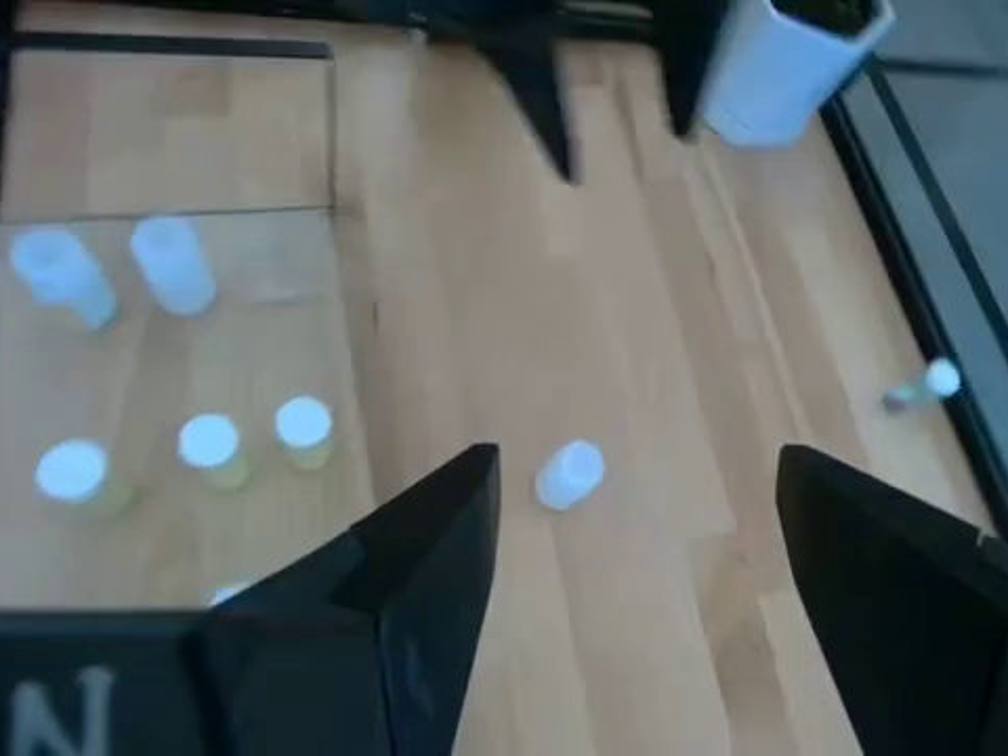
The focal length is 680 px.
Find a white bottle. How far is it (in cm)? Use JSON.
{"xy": [164, 242], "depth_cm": 36.2}
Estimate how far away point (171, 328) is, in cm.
40.6
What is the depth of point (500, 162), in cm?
58.3
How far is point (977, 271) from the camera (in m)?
2.026
